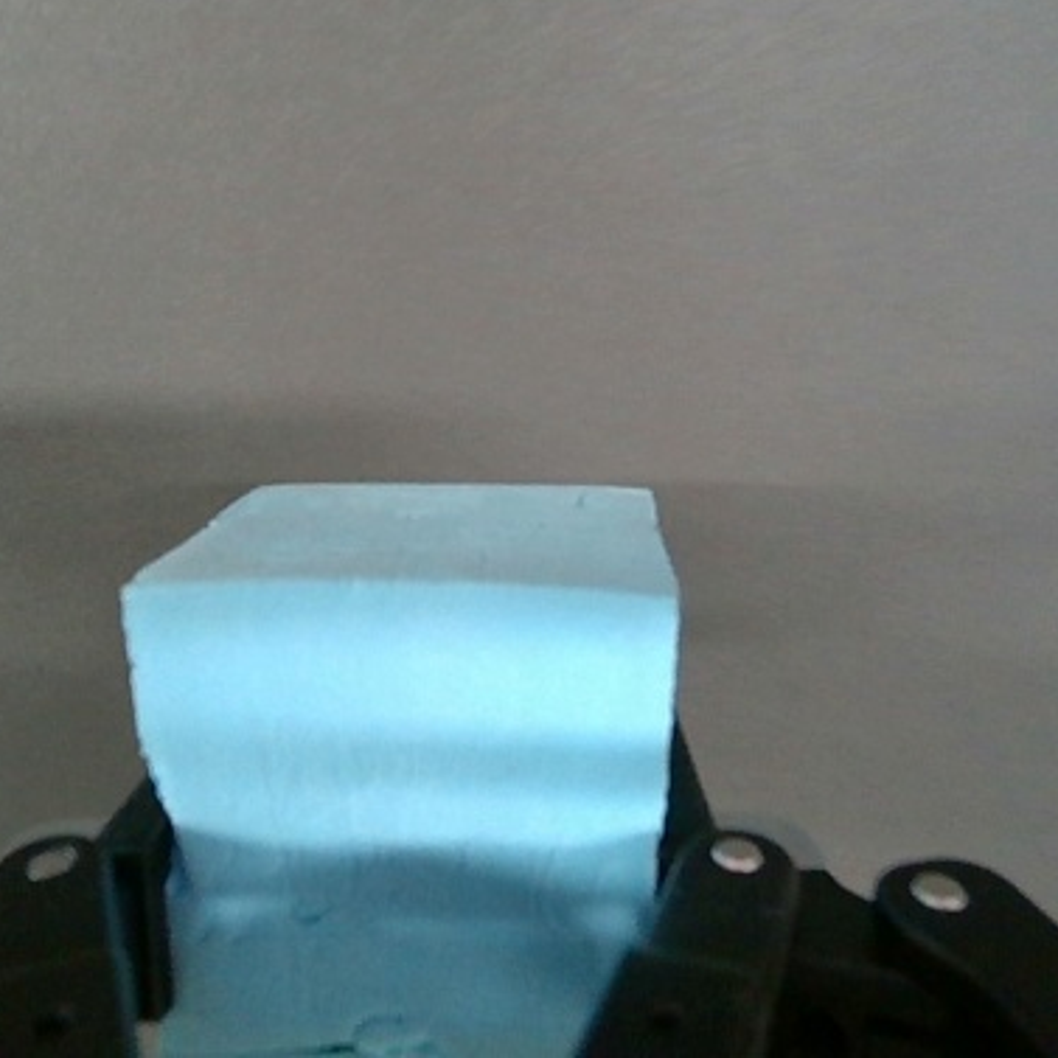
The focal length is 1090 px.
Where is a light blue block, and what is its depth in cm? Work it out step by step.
Location: (402, 691)
Edges: (152, 771), (666, 771)
Size in the image = 666 - 152 = 514 px
Physical size ~ 5.9 cm
Distance from the camera = focal length * physical size / size in the image = 1090 * 5.9 / 514 = 12.5 cm
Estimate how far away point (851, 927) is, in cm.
11.0
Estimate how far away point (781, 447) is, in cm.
23.4
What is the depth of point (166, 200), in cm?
22.1
